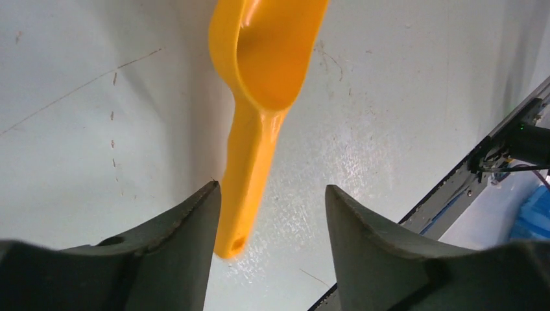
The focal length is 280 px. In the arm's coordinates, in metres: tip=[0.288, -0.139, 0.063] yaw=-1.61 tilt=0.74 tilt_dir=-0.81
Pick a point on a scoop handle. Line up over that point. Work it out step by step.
Scoop handle: pixel (245, 183)
Going straight down, the gripper lands at: (257, 177)
Error right in the image ~ -0.007 m
Error up in the image ~ -0.001 m
Image right, in the arm's axes = (cos(yaw), sin(yaw)) = (cos(-1.61), sin(-1.61)) = (-0.039, -0.999)
Image up, in the arm's axes = (-sin(yaw), cos(yaw)) = (0.999, -0.039)
Move = error right * image right + error up * image up = -0.007 * (-0.039, -0.999) + (-0.001) * (0.999, -0.039) = (-0.001, 0.007) m
Target = tip + move = (0.288, -0.139) + (-0.001, 0.007) = (0.287, -0.132) m
Length of the move = sqrt((-0.001)**2 + 0.007**2) = 0.007 m
Lined up before the move (within 0.02 m)? 0.007 < 0.02, so yes
